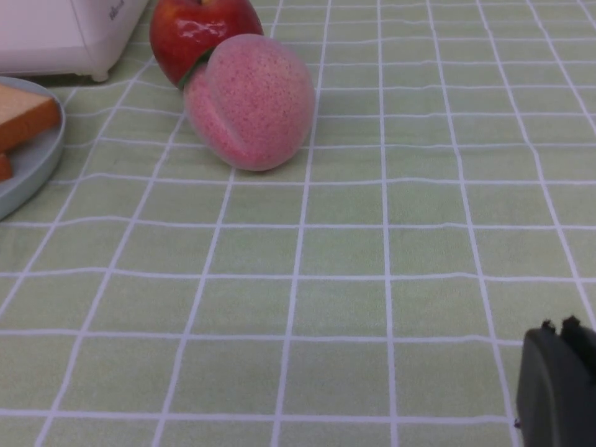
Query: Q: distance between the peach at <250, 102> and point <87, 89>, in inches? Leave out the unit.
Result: 7.6
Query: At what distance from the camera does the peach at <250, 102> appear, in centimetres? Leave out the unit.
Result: 32.2
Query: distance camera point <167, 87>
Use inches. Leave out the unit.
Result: 17.7
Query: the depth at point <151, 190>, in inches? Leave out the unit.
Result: 14.0
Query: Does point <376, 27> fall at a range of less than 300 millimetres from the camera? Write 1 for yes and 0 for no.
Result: 0
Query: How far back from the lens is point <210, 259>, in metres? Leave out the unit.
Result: 0.308
